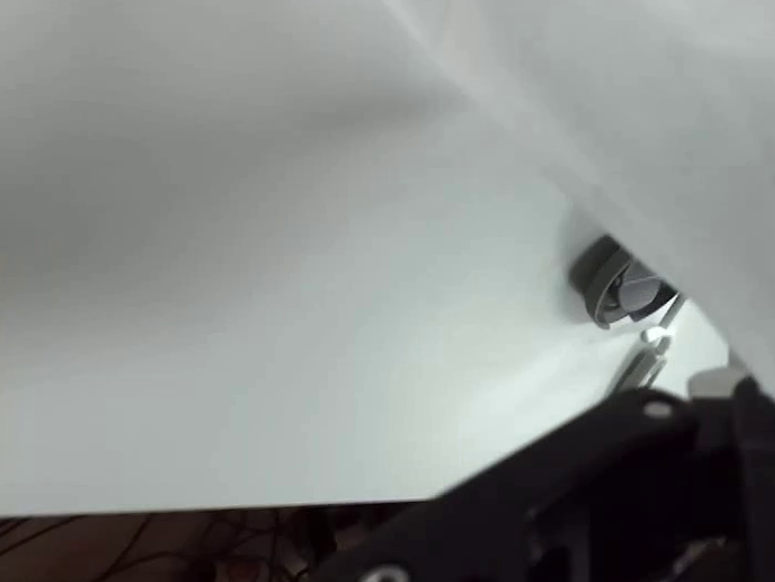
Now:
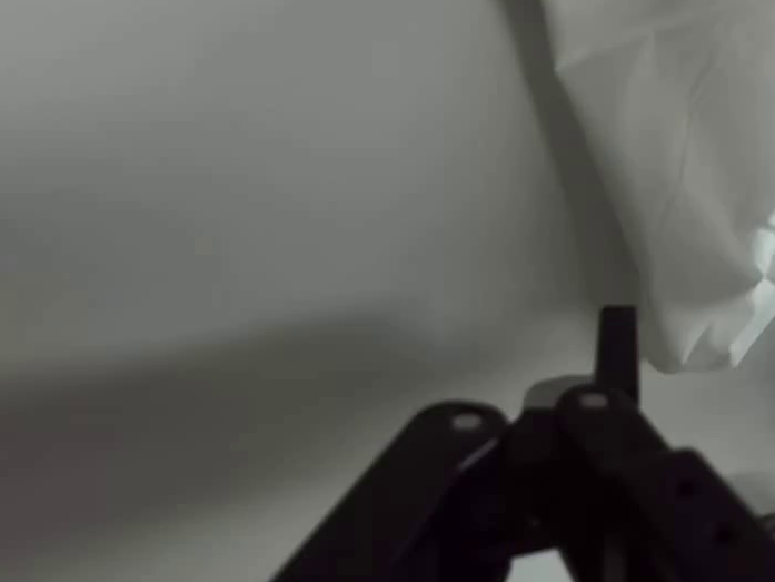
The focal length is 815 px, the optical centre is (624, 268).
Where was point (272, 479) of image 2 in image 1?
[331, 152]
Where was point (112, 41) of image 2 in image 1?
out of view
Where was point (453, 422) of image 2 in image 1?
on the gripper
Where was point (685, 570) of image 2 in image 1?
on the gripper
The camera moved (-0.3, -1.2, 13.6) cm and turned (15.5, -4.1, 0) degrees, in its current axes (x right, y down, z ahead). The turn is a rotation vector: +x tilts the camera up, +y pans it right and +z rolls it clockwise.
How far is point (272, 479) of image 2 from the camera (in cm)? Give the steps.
Match in image 1: (331, 152)
Lens distortion: small
Corrected for the turn = (331, 152) rotated by (-15.5, 4.1, 0) degrees = (396, 374)
Shift in x = 396 - 272 = 124 px
Pixels from centre = 396 - 624 = -228 px
Depth = (focal length * move right - pixels from centre * move ahead) / shift = (815 * (-0.3) - (-228) * 13.6) / 124 = (-244.5 - (-3100.8)) / 124 = 2856.3 / 124 = 23.0 cm
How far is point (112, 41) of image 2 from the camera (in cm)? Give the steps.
Match in image 1: out of view, so can't triangulate
Depth ~ 15.8 cm
